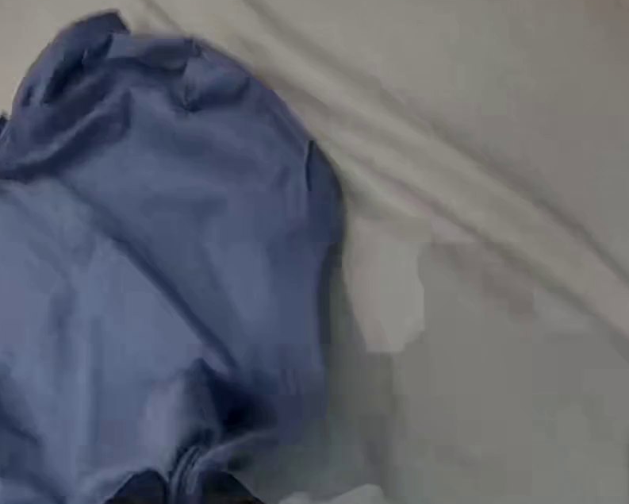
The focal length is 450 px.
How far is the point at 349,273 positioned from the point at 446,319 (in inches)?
2.15

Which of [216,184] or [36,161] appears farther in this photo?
[36,161]

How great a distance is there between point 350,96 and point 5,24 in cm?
56.8

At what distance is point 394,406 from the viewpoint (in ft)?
0.666

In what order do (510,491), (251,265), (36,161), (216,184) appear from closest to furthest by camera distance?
(510,491) < (251,265) < (216,184) < (36,161)

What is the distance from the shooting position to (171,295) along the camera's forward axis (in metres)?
0.225

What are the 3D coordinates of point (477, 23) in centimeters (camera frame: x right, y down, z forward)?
(11.5, -14.7, 26.9)

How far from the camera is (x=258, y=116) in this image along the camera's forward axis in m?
0.276

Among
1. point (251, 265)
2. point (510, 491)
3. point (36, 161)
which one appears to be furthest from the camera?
point (36, 161)

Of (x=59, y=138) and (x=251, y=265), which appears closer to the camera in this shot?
(x=251, y=265)

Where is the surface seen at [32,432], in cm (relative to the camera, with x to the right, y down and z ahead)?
(-16.8, 11.2, 22.3)

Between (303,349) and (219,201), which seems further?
(219,201)

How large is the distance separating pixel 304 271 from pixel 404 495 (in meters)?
0.116

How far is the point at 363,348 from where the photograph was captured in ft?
0.713

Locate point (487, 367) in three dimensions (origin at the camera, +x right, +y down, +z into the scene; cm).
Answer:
(8.3, 5.0, 20.1)

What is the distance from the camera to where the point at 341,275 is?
0.234 meters

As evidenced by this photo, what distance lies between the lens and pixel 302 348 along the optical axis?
20.6 centimetres

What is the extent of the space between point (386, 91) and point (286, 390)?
181 millimetres

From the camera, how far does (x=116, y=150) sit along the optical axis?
288 mm

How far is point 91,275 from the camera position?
249 millimetres

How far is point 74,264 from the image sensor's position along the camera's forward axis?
259mm

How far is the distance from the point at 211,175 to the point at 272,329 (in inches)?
3.99

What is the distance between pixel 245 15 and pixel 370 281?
0.237 meters
